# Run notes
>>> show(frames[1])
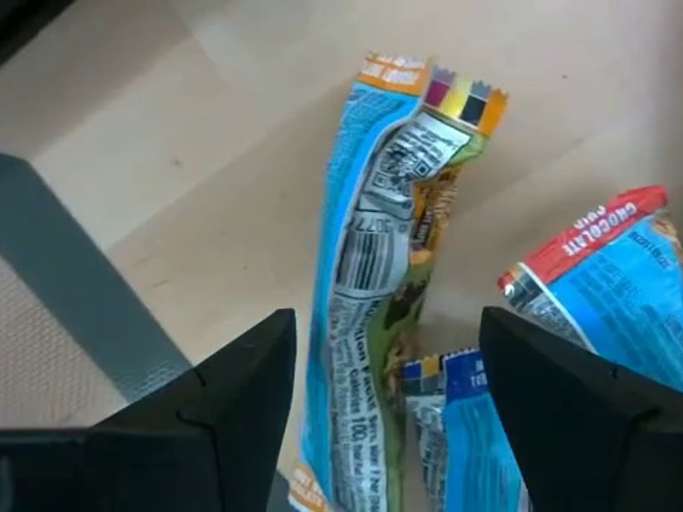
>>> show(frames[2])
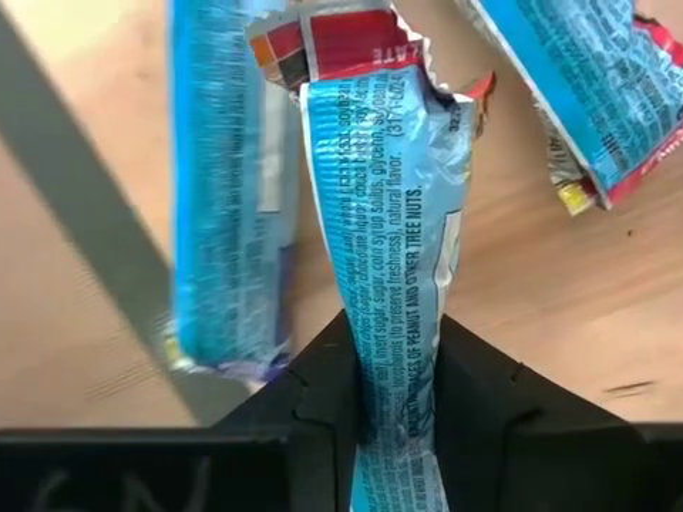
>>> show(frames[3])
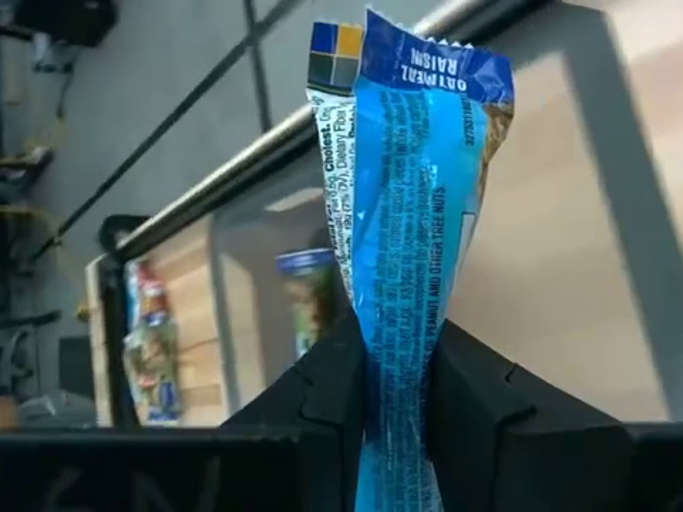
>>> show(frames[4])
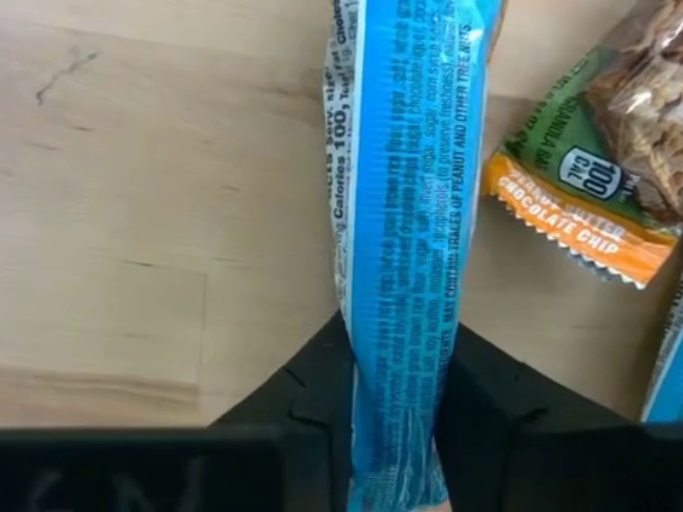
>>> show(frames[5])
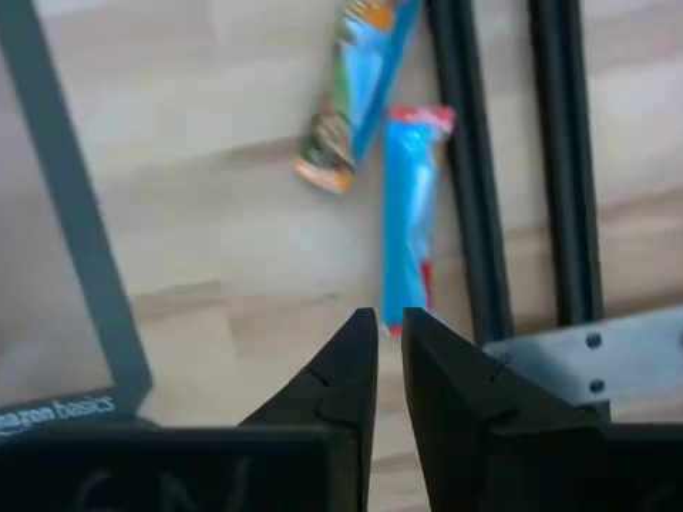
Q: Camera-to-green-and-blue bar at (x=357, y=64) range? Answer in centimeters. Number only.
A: 23.6
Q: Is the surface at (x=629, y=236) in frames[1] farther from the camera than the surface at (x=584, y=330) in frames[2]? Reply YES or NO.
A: NO.
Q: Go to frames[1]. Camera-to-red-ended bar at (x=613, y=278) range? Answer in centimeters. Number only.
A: 10.0
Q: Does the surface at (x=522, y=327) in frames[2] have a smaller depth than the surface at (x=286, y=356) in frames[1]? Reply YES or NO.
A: NO.
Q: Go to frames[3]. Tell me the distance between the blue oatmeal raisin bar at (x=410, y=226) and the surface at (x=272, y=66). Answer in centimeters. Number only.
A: 193.8
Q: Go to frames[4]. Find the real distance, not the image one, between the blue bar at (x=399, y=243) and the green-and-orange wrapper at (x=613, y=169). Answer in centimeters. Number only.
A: 4.3
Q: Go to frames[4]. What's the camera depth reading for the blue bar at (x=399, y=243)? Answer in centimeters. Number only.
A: 7.5
